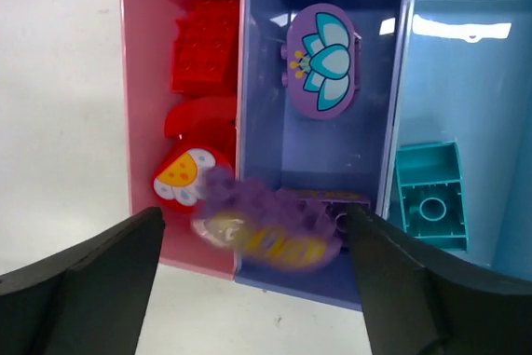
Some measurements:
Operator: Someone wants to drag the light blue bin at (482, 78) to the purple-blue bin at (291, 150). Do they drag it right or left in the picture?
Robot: left
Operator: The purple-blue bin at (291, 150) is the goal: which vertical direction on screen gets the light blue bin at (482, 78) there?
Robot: down
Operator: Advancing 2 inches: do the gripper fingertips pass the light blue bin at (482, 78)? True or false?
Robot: False.
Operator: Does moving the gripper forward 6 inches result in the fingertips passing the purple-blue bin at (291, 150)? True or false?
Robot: True.
